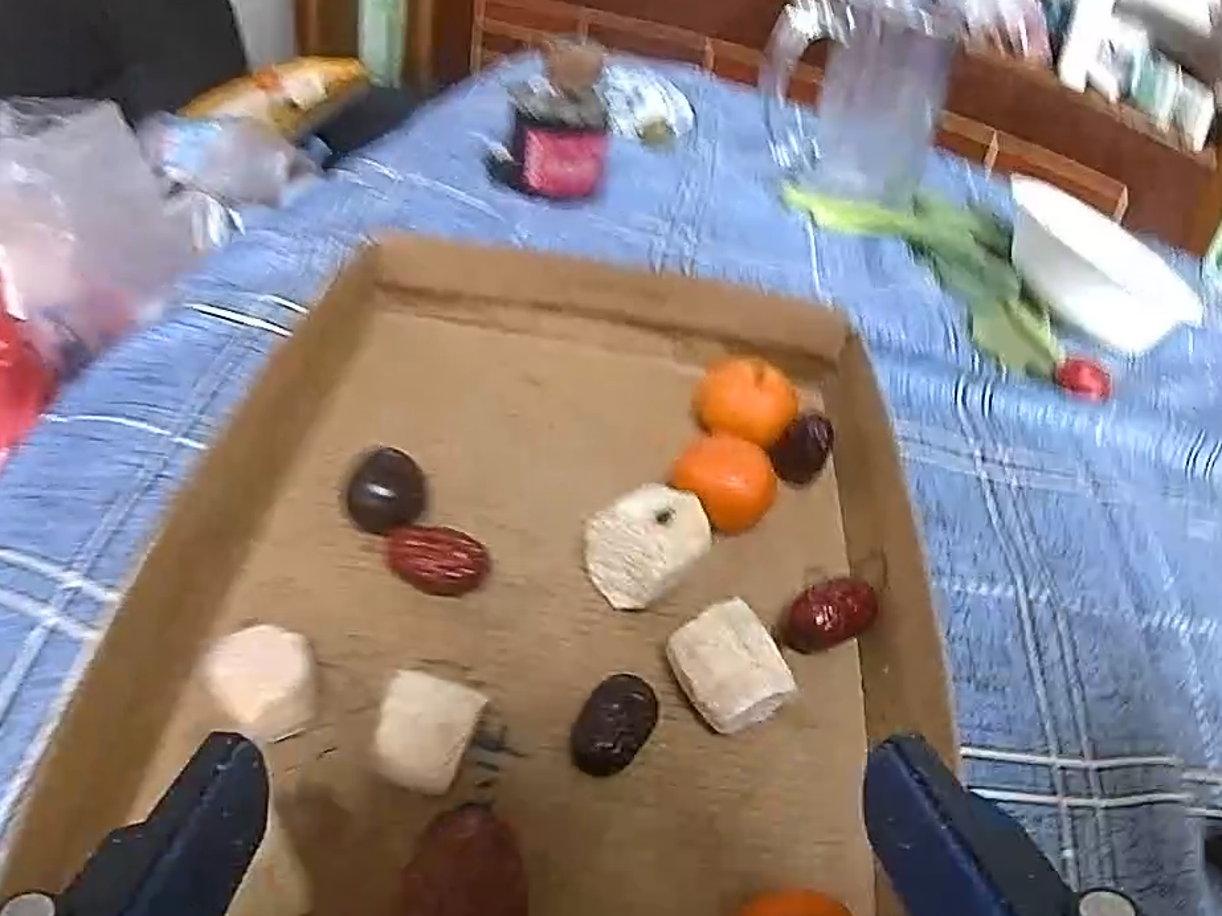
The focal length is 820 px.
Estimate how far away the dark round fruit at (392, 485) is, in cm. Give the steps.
Physical size ≈ 2.6 cm
Endpoints: (344, 504), (422, 474)
Apparent size = √((422 - 344)² + (504 - 474)²) = 84 px
Depth = focal length × physical size / apparent size = 820 × 2.6 / 84 = 25.4 cm
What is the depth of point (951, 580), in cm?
27.0
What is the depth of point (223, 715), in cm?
20.0
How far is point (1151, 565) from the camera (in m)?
0.288
